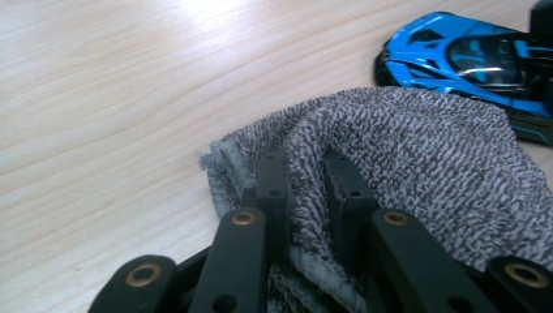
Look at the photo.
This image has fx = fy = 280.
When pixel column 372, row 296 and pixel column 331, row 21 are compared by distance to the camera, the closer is pixel column 372, row 296.
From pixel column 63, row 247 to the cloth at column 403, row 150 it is 0.143 m.
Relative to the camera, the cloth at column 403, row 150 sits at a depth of 0.097 m.
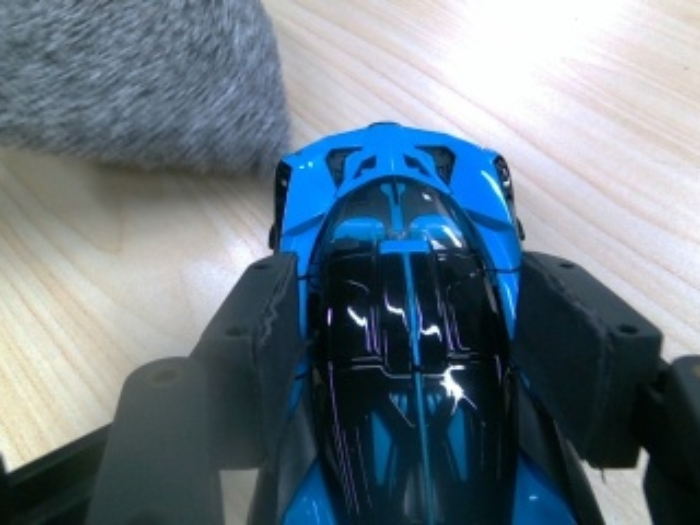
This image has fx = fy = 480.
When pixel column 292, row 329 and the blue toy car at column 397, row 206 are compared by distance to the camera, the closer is pixel column 292, row 329.
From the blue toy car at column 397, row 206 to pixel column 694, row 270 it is 0.095 m.
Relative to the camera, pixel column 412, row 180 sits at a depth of 0.133 m.
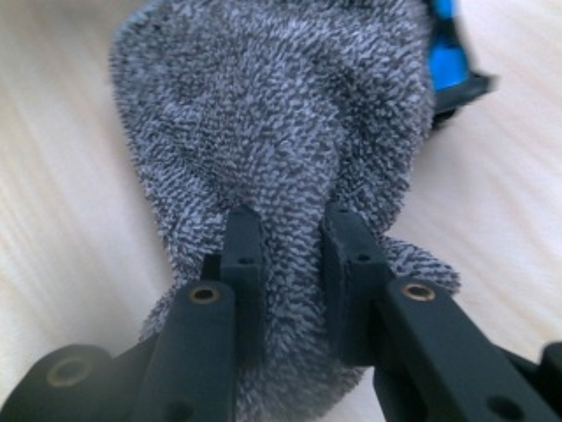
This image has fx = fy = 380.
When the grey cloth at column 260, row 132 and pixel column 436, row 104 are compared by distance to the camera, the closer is the grey cloth at column 260, row 132.
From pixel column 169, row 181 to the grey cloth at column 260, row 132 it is 0.027 m.
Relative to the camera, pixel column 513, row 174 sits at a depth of 0.169 m.
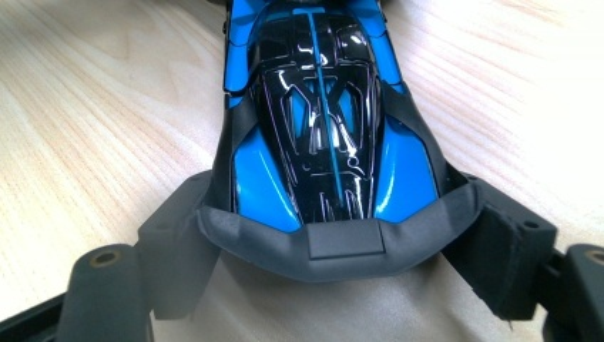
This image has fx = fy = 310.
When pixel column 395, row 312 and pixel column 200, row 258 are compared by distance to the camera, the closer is pixel column 200, row 258.
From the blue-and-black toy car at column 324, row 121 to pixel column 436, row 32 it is 0.109 m.
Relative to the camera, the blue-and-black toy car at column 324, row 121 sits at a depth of 0.087 m.
